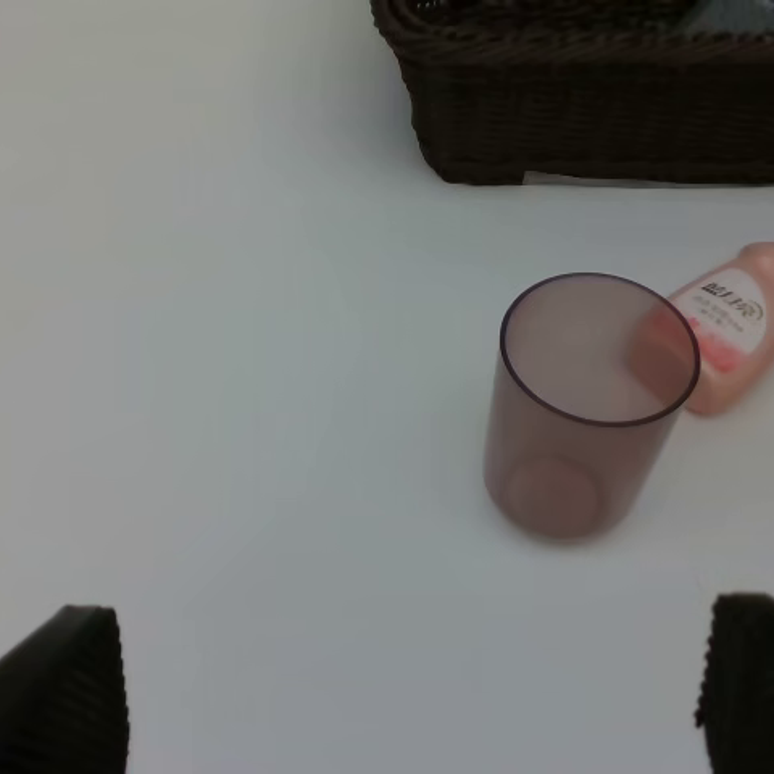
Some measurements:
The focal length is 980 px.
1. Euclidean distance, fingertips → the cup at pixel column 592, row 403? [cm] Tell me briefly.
Close to 27.2 centimeters.
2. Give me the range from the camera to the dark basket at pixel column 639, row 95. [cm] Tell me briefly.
Its depth is about 46.9 centimeters.
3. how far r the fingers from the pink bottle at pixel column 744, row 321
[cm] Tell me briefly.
The pink bottle at pixel column 744, row 321 is 33.9 centimeters away.
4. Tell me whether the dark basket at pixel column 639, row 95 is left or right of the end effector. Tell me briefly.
Right, I think.
